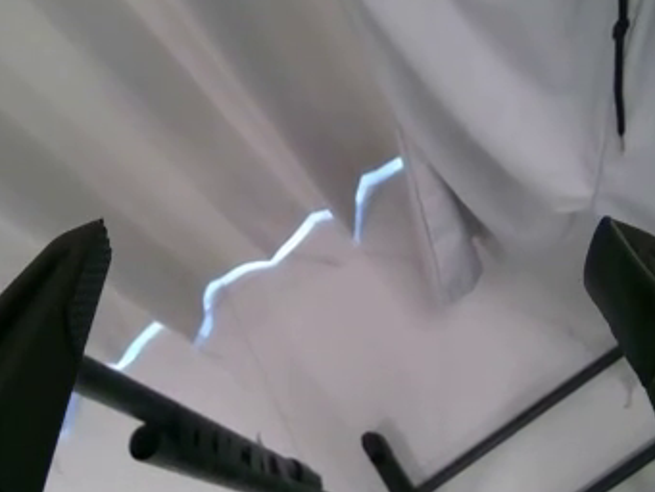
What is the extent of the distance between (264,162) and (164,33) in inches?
13.75

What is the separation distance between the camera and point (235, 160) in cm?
115.6

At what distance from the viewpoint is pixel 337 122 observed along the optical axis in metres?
1.219

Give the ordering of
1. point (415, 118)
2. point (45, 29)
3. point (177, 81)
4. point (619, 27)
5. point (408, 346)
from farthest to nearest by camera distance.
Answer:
point (408, 346) > point (177, 81) > point (45, 29) > point (415, 118) > point (619, 27)

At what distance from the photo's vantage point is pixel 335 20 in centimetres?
104.8

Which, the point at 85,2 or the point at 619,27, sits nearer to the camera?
the point at 619,27

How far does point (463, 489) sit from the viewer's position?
102.9cm

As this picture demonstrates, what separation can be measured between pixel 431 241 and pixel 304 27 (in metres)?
0.476

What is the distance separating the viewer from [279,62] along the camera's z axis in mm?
1036

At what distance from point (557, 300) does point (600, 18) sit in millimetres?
835

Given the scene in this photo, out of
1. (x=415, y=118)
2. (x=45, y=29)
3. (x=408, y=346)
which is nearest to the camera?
(x=415, y=118)

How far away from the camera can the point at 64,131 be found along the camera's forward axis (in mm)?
936

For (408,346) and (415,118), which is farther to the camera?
(408,346)

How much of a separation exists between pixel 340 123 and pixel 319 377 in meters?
0.501

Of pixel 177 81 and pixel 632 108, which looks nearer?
pixel 632 108

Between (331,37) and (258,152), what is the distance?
250 mm

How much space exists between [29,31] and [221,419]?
0.807 meters

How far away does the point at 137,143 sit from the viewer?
3.339 ft

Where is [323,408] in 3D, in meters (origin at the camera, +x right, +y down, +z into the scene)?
(-0.007, 0.312, 1.192)

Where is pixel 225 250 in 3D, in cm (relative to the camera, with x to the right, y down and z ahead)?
(-21.6, 1.1, 132.4)

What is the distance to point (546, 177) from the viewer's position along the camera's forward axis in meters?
0.496

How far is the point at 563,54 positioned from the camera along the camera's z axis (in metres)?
0.394

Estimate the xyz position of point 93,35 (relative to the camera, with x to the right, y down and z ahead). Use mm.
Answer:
(-325, -292, 853)
